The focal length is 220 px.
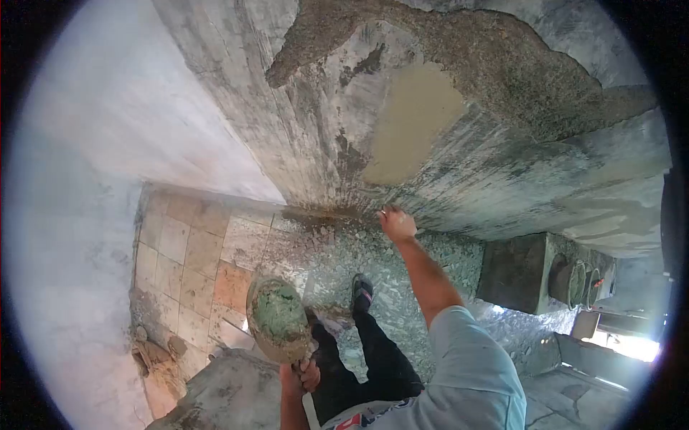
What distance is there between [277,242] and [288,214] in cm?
18.1

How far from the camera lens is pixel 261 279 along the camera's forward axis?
0.373 m

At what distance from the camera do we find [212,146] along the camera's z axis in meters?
0.564

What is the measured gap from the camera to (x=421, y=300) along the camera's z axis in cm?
46.3

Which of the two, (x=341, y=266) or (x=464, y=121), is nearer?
(x=464, y=121)

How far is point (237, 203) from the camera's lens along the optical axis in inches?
47.77

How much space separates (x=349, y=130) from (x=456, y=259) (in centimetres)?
115.6

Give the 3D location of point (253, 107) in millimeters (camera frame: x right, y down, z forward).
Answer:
(-175, -228, 364)

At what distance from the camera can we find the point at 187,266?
124.0cm

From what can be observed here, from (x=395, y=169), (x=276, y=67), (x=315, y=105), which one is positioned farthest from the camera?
(x=395, y=169)

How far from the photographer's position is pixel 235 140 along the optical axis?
525mm

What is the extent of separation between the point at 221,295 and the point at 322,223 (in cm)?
83.6

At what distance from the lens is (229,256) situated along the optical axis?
4.140 ft

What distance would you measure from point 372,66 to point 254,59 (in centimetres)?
17.0

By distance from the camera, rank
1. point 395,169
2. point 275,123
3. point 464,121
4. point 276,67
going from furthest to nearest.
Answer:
point 395,169 → point 275,123 → point 464,121 → point 276,67

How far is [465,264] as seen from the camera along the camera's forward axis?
124.1cm

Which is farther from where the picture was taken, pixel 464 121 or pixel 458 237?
pixel 458 237

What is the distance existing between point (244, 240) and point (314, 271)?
482 mm

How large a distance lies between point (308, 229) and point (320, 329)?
23.92 inches

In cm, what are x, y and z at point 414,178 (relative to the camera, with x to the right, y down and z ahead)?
(20.5, -12.9, 59.1)

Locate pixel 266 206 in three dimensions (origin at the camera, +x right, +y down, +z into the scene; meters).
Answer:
(-0.449, -0.101, 1.247)

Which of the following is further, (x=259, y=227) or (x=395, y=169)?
(x=259, y=227)

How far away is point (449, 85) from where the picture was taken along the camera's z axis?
235mm
